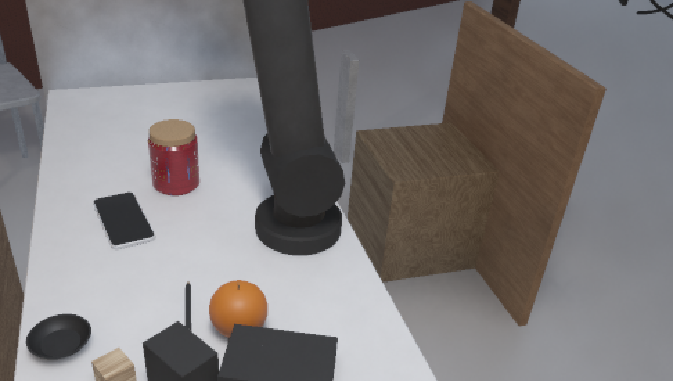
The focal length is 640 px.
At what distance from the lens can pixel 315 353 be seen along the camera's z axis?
0.758 m

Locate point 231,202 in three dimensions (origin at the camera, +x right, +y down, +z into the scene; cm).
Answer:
(-18.2, 2.2, 110.4)

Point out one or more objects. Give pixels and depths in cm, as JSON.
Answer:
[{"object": "jar", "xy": [173, 157], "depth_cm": 106.2}, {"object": "box", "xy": [277, 370], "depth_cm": 73.2}, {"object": "block", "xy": [114, 373], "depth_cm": 72.6}]

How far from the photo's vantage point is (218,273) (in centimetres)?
94.4

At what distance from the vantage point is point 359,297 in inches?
36.37

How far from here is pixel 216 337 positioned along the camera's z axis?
83.5 cm

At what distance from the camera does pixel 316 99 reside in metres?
0.902

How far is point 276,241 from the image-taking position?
38.73 inches

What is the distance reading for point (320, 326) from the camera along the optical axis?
2.847ft

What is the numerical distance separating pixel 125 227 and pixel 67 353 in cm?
27.7

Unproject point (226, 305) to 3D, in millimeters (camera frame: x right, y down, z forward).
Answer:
(-139, 145, 798)

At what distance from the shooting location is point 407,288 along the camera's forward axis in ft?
7.776

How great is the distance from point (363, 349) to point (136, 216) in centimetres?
44.6
